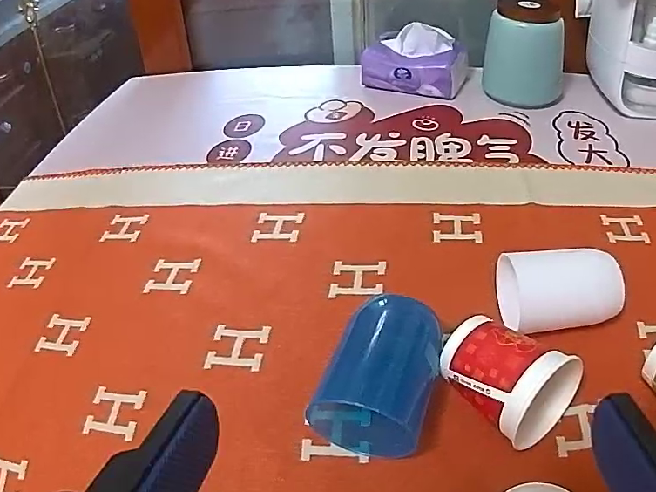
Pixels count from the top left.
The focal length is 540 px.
What would you say the width of the blue plastic cup @ column 369, row 403 is?
[A] 3.5 centimeters [B] 13.9 centimeters [C] 7.0 centimeters
-> C
What is the longest dimension of the blue plastic cup @ column 369, row 403?
[A] 22.2 centimeters [B] 41.5 centimeters [C] 11.9 centimeters
-> C
How wide is the red paper cup @ column 524, row 387, for grasping purposes?
[A] 3.7 centimeters [B] 5.9 centimeters
-> B
Could you tell me the width of the white cup @ column 563, row 289?
[A] 6.2 centimeters [B] 3.4 centimeters
-> A
